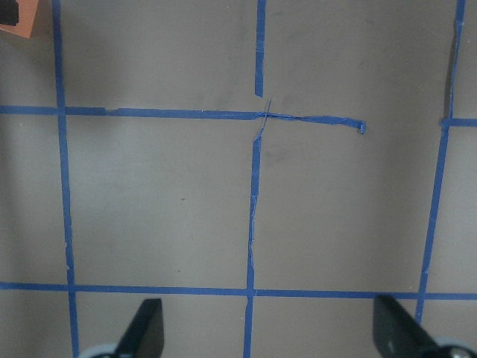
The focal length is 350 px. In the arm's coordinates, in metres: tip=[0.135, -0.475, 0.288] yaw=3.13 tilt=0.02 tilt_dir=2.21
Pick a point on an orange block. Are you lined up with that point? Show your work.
Orange block: pixel (25, 22)
Spot straight below the gripper: (248, 197)
Gap right in the picture ≈ -0.256 m
Gap up in the picture ≈ 0.218 m
Picture right, in the arm's axes = (cos(yaw), sin(yaw)) = (cos(3.13), sin(3.13)) = (-1.000, 0.012)
Picture up, in the arm's axes = (-sin(yaw), cos(yaw)) = (-0.012, -1.000)
Move = gap right × picture right + gap up × picture up = -0.256 × (-1.000, 0.012) + 0.218 × (-0.012, -1.000) = (0.253, -0.221) m
Goal = tip + move = (0.135, -0.475) + (0.253, -0.221) = (0.388, -0.696) m
Length of the move = √(0.253² + (-0.221)²) = 0.336 m
Lined up (within 0.02 m)? 0.336 ≥ 0.02, so no
